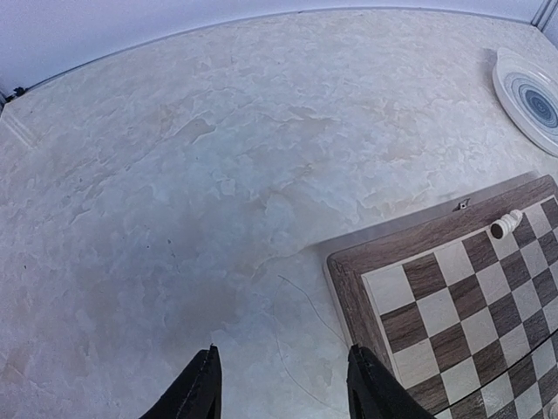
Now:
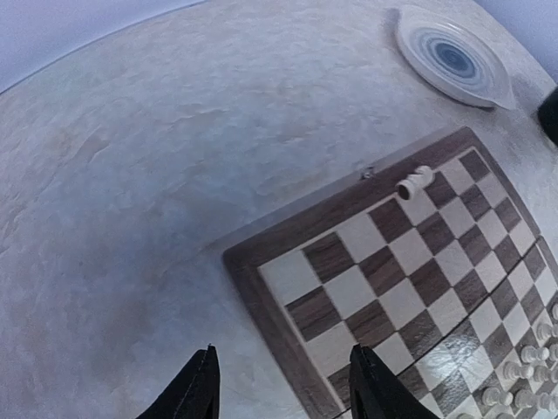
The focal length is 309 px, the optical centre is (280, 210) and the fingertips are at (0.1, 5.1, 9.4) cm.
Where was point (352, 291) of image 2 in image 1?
[440, 311]
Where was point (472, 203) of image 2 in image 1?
[547, 248]
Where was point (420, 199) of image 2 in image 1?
[508, 238]
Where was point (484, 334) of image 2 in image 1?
[540, 372]
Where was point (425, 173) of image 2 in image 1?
[517, 216]
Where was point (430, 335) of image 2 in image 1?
[497, 364]
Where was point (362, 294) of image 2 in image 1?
[448, 316]
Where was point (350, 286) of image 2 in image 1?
[439, 306]
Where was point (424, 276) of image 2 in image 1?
[501, 308]
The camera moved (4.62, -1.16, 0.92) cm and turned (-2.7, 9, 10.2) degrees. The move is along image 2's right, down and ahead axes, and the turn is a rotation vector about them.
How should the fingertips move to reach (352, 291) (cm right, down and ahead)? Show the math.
In image 1: (440, 311)
Lens distortion: too large to triangulate
Estimated depth ~ 21.3 cm
Right of the camera ~ 5.2 cm
Down from the camera ~ 5.8 cm
Offset = (right, down, depth) - fingertips = (5.2, 5.8, 21.3) - (0.1, 5.1, 9.4) = (5.1, 0.7, 11.9) cm
Between the fingers? no
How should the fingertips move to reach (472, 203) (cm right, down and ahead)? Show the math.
In image 1: (547, 248)
Lens distortion: too large to triangulate
Estimated depth ~ 24.9 cm
Right of the camera ~ 17.9 cm
Down from the camera ~ -0.6 cm
Offset = (right, down, depth) - fingertips = (17.9, -0.6, 24.9) - (0.1, 5.1, 9.4) = (17.8, -5.7, 15.5) cm
Between the fingers? no
